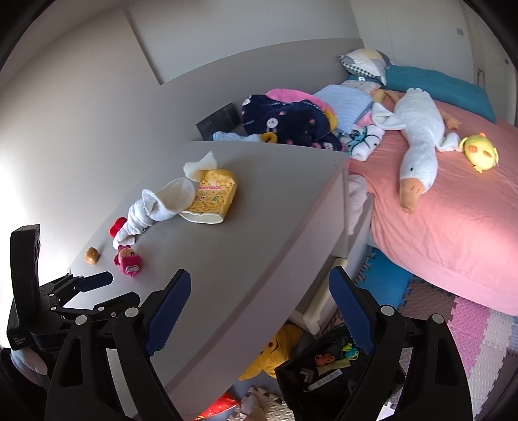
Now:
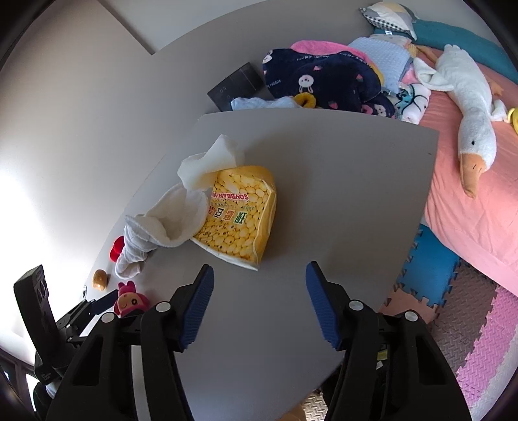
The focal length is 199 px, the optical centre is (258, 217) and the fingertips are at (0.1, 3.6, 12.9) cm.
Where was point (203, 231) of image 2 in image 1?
[191, 207]
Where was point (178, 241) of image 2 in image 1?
[173, 213]
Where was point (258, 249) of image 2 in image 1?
[224, 209]
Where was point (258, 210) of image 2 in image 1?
[225, 193]
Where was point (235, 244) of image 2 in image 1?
[211, 209]
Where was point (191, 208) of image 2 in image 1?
[183, 195]
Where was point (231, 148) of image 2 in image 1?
[215, 158]
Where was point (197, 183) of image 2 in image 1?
[194, 175]
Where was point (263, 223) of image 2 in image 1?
[228, 198]
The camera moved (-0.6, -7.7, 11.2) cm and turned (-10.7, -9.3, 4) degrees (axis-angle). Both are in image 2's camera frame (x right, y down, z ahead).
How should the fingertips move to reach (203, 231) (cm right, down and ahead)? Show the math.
In image 1: (191, 207)
Lens distortion: small
With the camera's turn undone = (191, 207) rotated by (10.7, 9.3, -4) degrees = (222, 174)
Disparity in y = 174 - 231 = -57 px
Pixels from centre = 174 - 217 = -43 px
Depth = (focal length · move down - pixels from centre · move ahead) / disparity = (199 · (-7.7) - (-43) · 11.2) / (-57) = (-1532.3 - (-481.6)) / (-57) = -1050.7 / (-57) = 18.4 cm
Right of the camera ≈ -5.3 cm
Down from the camera ≈ 1.3 cm
From the fingertips = (right, down, depth) - fingertips = (-5.3, 1.3, 18.4) - (0.1, 3.6, 12.9) = (-5.4, -2.3, 5.5) cm
If I closed now, would that point be between the fingertips? no
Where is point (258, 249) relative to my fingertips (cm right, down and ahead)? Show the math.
In image 1: (224, 209)
Lens distortion: small
With the camera's turn undone = (224, 209) rotated by (10.7, 9.3, -4) degrees = (254, 173)
Disparity in y = 173 - 249 = -76 px
Pixels from centre = 173 - 217 = -44 px
Depth = (focal length · move down - pixels from centre · move ahead) / disparity = (199 · (-7.7) - (-44) · 11.2) / (-76) = (-1532.3 - (-492.8)) / (-76) = -1039.5 / (-76) = 13.7 cm
Right of the camera = (x - centre x) · depth / focal length = (258 - 258) · 13.7 / 199 = 0.0 cm
Down from the camera = (y - centre y) · depth / focal length = (249 - 217) · 13.7 / 199 = 2.2 cm
From the fingertips = (right, down, depth) - fingertips = (0.0, 2.2, 13.7) - (0.1, 3.6, 12.9) = (-0.1, -1.4, 0.8) cm
If I closed now, would that point be between the fingertips? maybe
